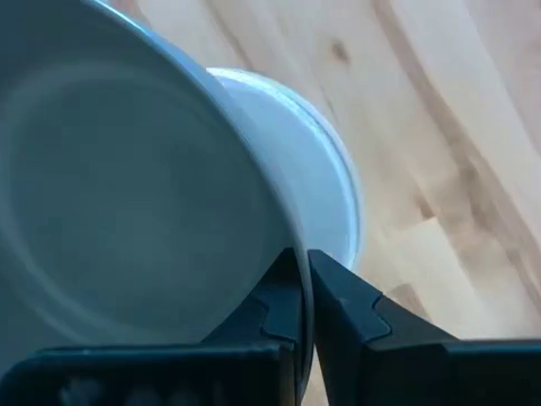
Q1. Which is closest to the camera between pixel (532,135) and pixel (153,203)?
A1. pixel (153,203)

Q2. In this photo, does pixel (534,373) lie less than 2 in from the point the shot was taken from? (yes/no)
A2. yes

Q3. Looking at this photo, what's the depth of pixel (486,307)? Answer in inches.
A3. 12.3

Q4. Depth reading at pixel (473,239)? Answer in inches.
A4. 11.9

Q5. Is pixel (460,277) more distant from the camera than 9 in? (yes/no)
A5. yes

Q6. Quick one: depth of pixel (515,105)? Answer in inches.
A6. 10.9

Q7. Determine the distance from pixel (153,203) to pixel (486,307). Answer in inches.
A7. 12.0

